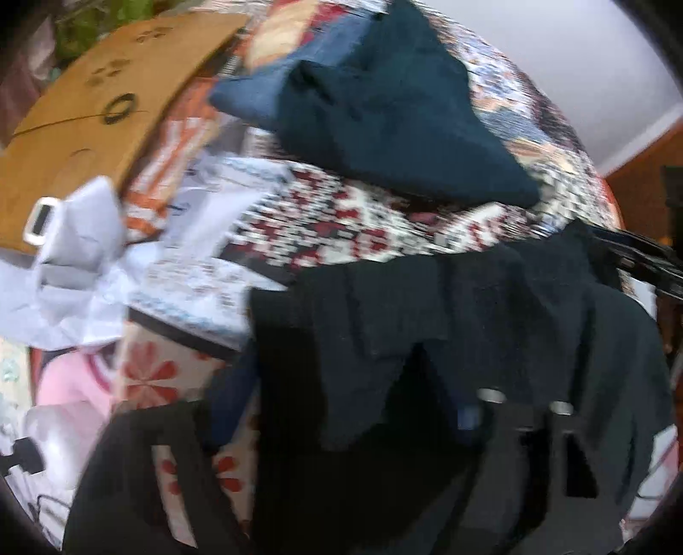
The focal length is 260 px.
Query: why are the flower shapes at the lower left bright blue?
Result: they're not blue, they're red
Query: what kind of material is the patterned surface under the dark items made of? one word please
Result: fabric
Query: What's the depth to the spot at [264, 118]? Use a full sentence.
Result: Along the camera's viewing axis, the spot at [264, 118] is 15.8 cm out.
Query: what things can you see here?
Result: a few dark crumpled cloths, a flat brown panel with paw prints, a crumpled white item and lots of patterned material.
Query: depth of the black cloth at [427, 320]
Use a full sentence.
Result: Seen from the camera, the black cloth at [427, 320] lies at a depth of 10.5 cm.
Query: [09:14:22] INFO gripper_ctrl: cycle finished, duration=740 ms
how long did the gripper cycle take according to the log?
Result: 740 ms
